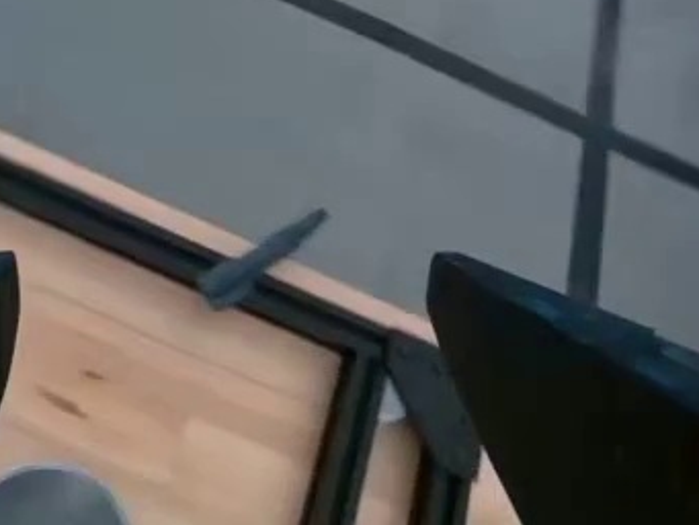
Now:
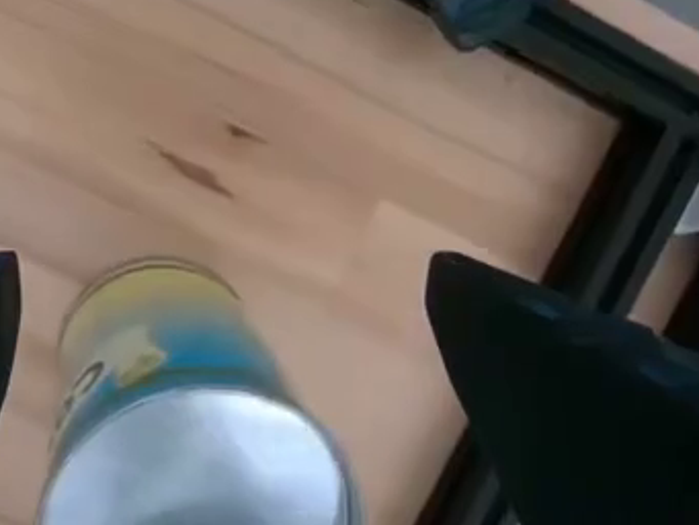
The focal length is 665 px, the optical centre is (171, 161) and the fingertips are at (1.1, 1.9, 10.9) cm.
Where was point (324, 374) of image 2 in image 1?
out of view
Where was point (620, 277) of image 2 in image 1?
[352, 453]
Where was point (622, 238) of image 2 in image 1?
[346, 427]
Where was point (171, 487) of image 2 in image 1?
out of view
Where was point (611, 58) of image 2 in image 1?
[313, 312]
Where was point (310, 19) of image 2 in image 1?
[128, 299]
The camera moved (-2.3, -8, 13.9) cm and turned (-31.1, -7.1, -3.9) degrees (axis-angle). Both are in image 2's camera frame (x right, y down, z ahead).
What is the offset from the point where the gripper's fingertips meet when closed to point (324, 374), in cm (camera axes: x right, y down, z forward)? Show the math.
Same point in image 1: out of view, so can't triangulate
Depth ~ 24.5 cm
Right of the camera = (x - centre x) * depth / focal length = (324 - 171) * 24.5 / 665 = 5.6 cm
Down from the camera = (y - centre y) * depth / focal length = (374 - 161) * 24.5 / 665 = 7.8 cm
Offset = (right, down, depth) - fingertips = (5.6, 7.8, 24.5) - (1.1, 1.9, 10.9) = (4.5, 5.9, 13.6) cm
Would closing now pinch that exact spot? no
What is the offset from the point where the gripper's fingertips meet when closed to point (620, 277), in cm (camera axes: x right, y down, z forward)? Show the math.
Same point in image 1: (352, 453)
Lens distortion: small
Corrected for the turn = (352, 453) rotated by (31.1, 7.1, 3.9) degrees = (419, 92)
Parallax in x = 419 - 620 = -201 px
Pixels from centre = 419 - 171 = 248 px
Depth = (focal length * move right - pixels from centre * move ahead) / parallax = (665 * (-2.3) - 248 * 13.9) / (-201) = (-1529.5 - 3447.2) / (-201) = -4976.7 / (-201) = 24.8 cm
Right of the camera ~ 16.9 cm
Down from the camera ~ 4.4 cm
Offset = (right, down, depth) - fingertips = (16.9, 4.4, 24.8) - (1.1, 1.9, 10.9) = (15.8, 2.5, 13.9) cm
Would closing now pinch that exact spot? no
